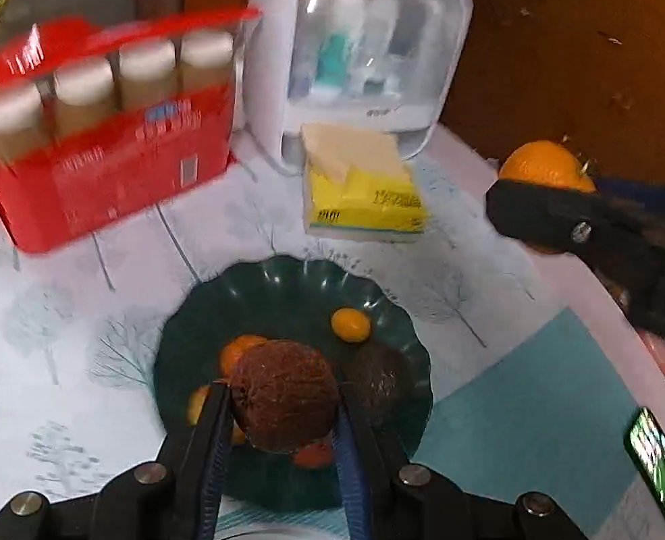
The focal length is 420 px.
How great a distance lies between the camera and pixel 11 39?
0.345 m

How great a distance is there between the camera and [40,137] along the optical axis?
11.02 inches

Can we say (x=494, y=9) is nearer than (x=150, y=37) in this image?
No

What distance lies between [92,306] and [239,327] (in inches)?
5.92

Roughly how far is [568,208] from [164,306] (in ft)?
1.191

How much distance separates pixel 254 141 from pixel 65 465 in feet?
1.571

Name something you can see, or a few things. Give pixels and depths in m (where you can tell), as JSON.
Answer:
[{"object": "phone", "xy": [659, 466]}, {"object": "dark green plate", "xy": [289, 301], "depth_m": 0.400}, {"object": "white organiser", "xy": [359, 50], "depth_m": 0.482}, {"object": "dark brown fruit", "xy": [377, 374], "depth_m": 0.314}, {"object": "yellow tissue pack", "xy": [362, 192], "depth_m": 0.450}, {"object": "round brown fruit", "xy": [285, 395], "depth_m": 0.101}]

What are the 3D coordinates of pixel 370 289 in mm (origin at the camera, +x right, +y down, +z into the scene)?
(37, 19, 408)

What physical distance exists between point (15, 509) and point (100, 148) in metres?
0.360

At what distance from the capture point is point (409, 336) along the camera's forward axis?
38.5cm

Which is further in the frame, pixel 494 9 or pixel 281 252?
pixel 494 9

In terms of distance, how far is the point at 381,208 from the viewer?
45.4 centimetres

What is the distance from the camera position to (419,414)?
337 mm

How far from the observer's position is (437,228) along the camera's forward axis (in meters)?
0.527

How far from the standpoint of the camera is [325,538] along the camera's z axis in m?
0.277

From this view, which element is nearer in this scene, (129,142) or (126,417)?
(126,417)

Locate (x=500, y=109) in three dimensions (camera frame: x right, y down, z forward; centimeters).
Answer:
(87.2, -80.9, 188.1)

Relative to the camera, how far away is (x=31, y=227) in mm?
336
